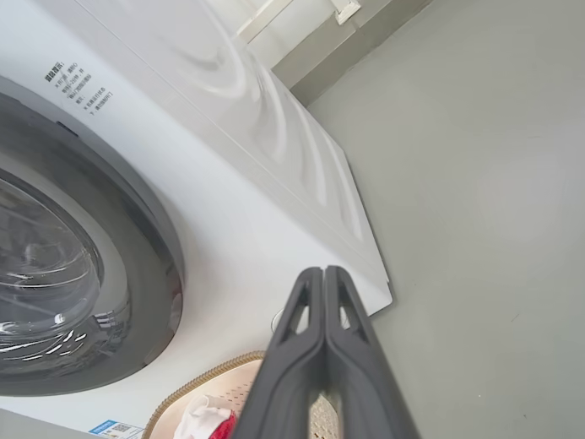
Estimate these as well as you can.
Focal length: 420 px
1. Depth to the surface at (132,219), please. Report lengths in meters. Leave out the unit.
0.405
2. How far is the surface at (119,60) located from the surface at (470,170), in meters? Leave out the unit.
0.547
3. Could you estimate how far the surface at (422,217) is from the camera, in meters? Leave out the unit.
0.698
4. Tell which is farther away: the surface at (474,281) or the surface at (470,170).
surface at (470,170)
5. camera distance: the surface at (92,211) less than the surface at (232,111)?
Yes.
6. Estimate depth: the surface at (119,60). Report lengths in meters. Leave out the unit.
0.376
